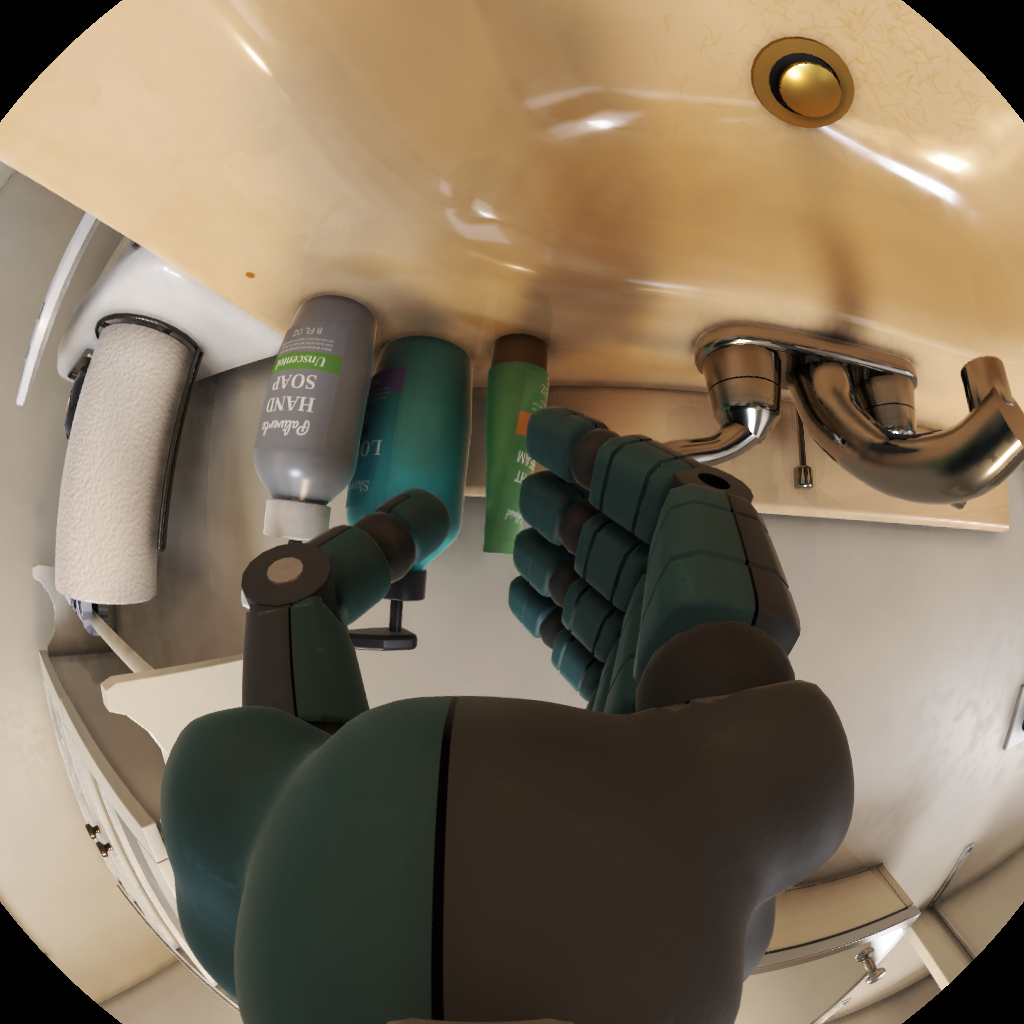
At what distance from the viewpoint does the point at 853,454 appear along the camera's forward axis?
0.404 ft

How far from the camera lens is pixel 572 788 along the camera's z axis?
0.080 ft

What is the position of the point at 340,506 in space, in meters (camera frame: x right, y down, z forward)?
(-0.156, -0.005, 0.330)

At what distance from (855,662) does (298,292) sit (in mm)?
457

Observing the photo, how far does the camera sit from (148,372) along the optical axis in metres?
0.245

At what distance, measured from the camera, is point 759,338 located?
6.03 inches

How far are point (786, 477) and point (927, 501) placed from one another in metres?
0.147

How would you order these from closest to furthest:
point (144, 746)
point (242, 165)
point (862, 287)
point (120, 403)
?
1. point (242, 165)
2. point (862, 287)
3. point (120, 403)
4. point (144, 746)

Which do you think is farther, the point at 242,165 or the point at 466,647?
the point at 466,647

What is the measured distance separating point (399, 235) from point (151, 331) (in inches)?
13.35

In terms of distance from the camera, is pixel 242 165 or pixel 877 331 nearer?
pixel 242 165

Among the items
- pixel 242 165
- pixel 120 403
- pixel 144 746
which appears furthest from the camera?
pixel 144 746

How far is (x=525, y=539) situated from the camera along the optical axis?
0.171 meters

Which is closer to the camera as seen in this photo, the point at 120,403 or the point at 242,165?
the point at 242,165

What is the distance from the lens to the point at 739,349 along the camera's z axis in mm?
160

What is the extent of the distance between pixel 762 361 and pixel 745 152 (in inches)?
5.07

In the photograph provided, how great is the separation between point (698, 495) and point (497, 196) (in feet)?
0.493

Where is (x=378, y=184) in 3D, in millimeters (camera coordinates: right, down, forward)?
(-49, -121, 101)

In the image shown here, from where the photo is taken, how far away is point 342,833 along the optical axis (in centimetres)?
1.9

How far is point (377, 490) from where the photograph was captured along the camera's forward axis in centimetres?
19.8

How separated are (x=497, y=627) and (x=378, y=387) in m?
0.188

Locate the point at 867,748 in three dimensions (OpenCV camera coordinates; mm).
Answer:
(309, 205, 188)

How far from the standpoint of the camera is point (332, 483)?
0.566 feet
